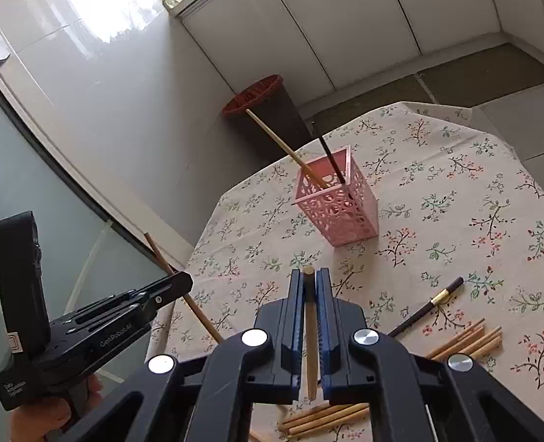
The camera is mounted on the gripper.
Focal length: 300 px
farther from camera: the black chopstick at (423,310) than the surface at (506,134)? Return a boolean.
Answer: false
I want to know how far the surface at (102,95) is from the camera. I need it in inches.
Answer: 26.2 inches
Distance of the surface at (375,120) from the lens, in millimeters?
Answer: 520 millimeters
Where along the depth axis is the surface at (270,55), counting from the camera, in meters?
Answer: 1.109 meters
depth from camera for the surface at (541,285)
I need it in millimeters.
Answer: 201 millimeters
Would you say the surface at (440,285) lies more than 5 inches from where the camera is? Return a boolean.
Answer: true
